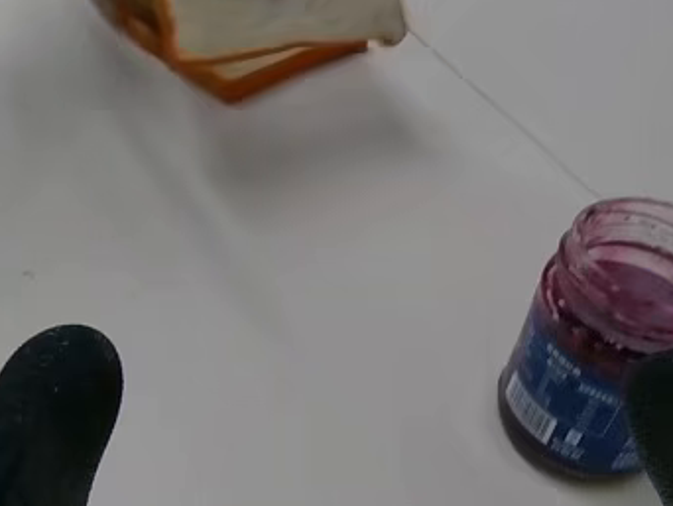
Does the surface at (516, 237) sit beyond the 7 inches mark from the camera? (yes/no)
Yes
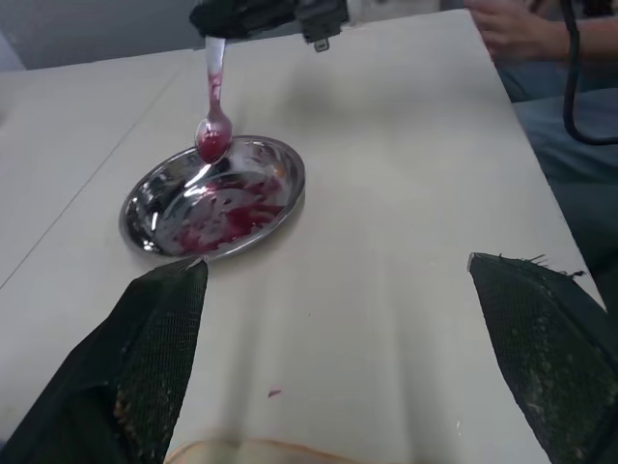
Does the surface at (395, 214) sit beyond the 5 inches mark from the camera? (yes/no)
Yes
